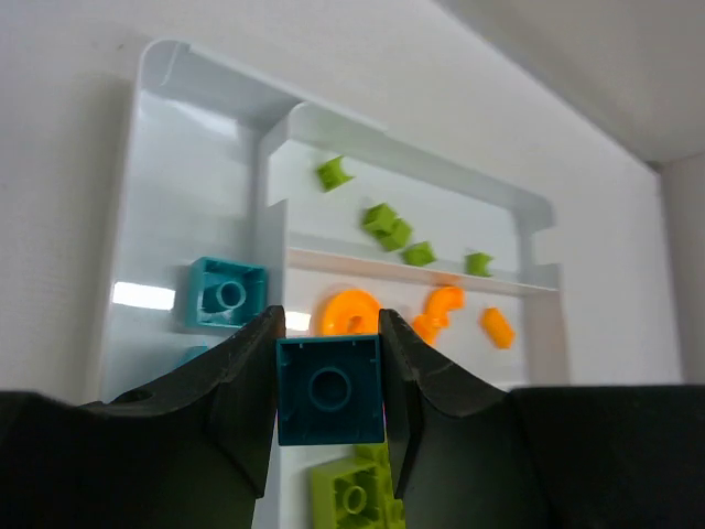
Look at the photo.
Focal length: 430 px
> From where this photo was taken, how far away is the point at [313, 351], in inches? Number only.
5.1
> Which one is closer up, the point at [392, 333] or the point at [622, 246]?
point at [392, 333]
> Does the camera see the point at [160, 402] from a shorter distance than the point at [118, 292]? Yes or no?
yes
